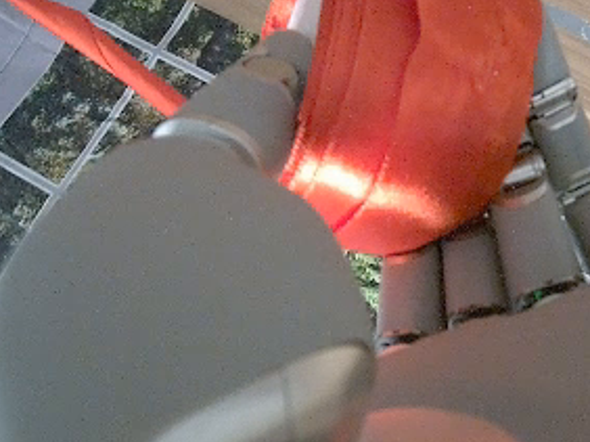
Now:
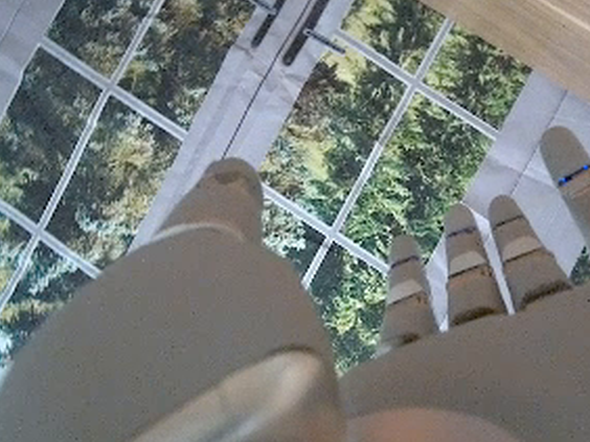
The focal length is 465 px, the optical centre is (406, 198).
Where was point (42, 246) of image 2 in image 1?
out of view
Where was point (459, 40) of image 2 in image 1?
hidden
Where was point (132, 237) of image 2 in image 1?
hidden
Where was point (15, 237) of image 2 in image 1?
out of view
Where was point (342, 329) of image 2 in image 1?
hidden
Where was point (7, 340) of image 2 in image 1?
out of view
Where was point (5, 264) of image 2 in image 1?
out of view
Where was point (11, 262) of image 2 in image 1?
out of view
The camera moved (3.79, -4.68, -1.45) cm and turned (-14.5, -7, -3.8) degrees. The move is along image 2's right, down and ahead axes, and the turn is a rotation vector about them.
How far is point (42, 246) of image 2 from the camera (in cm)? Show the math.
In image 1: out of view, so can't triangulate
Depth ≈ 60.4 cm
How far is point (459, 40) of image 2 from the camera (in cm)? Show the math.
In image 1: hidden, so can't triangulate
Depth ≈ 57.1 cm
